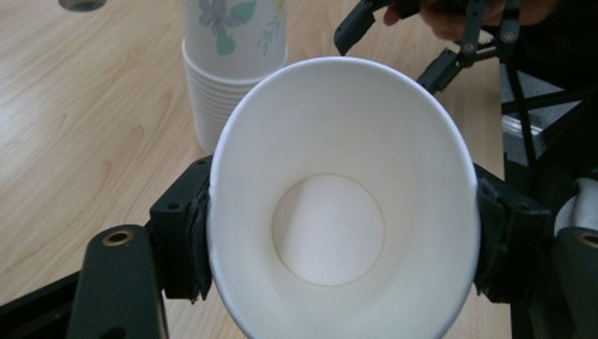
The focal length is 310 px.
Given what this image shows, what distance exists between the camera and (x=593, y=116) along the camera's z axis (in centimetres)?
39.6

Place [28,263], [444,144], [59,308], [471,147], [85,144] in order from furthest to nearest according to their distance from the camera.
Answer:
[471,147]
[85,144]
[28,263]
[444,144]
[59,308]

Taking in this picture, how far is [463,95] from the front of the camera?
0.377m

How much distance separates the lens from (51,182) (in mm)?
238

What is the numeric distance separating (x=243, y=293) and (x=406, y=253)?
0.170 feet

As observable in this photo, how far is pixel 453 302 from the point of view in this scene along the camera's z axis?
0.070 meters

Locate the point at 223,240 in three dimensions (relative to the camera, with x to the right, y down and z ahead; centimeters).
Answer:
(-1.9, 1.8, 7.8)

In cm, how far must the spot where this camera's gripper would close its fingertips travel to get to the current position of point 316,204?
2.9

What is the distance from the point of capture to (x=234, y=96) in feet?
0.672

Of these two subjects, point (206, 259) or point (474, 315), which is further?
point (474, 315)

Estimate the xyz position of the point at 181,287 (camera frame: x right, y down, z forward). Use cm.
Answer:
(-2.8, 2.7, 7.1)

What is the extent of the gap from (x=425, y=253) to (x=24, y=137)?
1.040 ft

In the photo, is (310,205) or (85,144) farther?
(85,144)

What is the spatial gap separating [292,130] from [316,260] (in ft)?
0.188

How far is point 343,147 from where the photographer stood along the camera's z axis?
0.120m

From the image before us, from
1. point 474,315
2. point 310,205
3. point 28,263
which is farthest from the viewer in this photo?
point 474,315

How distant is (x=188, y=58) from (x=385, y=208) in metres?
0.155

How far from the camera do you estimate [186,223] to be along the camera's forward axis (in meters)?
0.067

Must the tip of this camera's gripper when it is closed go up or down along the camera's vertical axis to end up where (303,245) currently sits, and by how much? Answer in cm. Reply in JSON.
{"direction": "down", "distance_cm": 3.0}

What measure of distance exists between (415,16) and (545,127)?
1.252 m

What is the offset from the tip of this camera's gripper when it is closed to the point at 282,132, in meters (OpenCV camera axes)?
(-0.015, -0.014, -0.011)

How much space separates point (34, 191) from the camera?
0.761 ft

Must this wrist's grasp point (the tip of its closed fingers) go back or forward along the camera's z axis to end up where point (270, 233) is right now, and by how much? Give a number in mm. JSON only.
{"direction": "forward", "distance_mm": 19}

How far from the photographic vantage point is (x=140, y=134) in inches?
10.76

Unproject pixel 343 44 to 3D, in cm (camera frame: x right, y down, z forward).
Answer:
(3.6, -10.1, 24.7)

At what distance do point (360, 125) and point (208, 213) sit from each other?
0.058 meters

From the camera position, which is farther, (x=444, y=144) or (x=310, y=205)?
(x=310, y=205)
